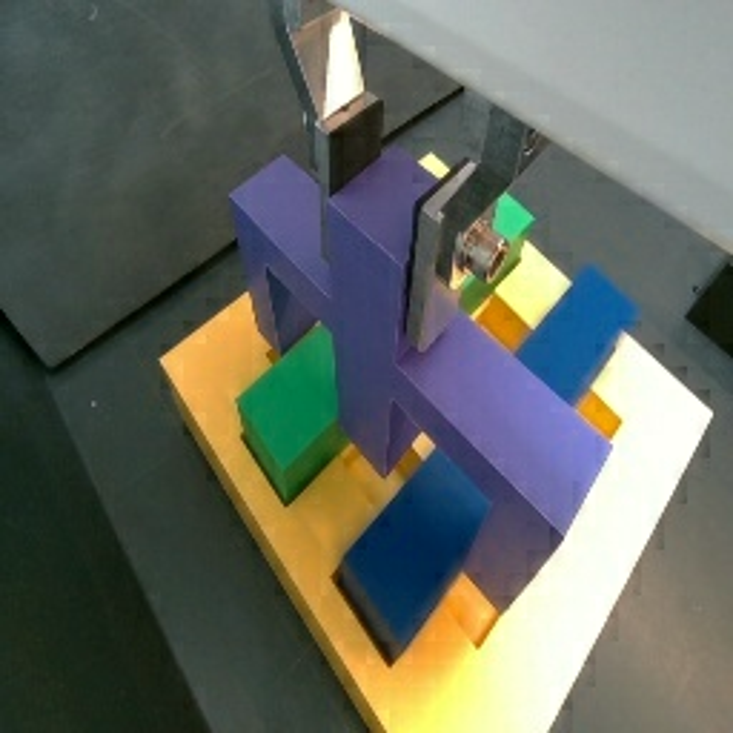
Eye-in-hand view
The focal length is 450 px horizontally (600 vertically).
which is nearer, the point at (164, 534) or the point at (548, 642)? The point at (548, 642).
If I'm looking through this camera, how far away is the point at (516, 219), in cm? 28.0 cm.
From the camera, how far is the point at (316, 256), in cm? 17.2 cm.
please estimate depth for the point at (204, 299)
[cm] 34.1 cm.
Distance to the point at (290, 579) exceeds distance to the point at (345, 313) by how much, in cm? 5.7 cm.
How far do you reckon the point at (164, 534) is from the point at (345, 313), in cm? 17.8 cm.
